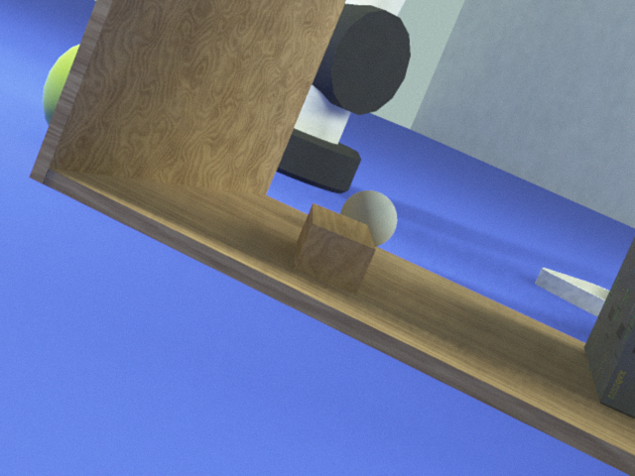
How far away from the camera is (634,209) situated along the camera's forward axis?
4691mm

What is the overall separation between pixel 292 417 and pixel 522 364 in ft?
0.628

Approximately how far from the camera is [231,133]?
590 mm

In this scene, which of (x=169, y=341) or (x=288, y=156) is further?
(x=288, y=156)

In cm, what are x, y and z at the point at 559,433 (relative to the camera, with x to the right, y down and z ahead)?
(8.0, 6.5, 38.8)

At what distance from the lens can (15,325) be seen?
0.273m

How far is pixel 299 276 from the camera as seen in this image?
1.477ft

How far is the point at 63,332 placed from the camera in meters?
0.283

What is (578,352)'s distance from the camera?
55.8 cm

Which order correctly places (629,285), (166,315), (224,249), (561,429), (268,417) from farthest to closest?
1. (629,285)
2. (224,249)
3. (561,429)
4. (166,315)
5. (268,417)

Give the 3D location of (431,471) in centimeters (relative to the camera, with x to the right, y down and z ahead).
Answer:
(2.8, 5.9, 29.5)

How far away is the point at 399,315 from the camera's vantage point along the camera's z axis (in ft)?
1.493

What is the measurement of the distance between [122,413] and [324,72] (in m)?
0.658

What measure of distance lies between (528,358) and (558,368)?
1.6 cm

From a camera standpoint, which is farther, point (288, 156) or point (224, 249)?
point (288, 156)

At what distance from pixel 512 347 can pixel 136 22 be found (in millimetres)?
204

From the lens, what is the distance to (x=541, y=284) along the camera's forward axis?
859mm
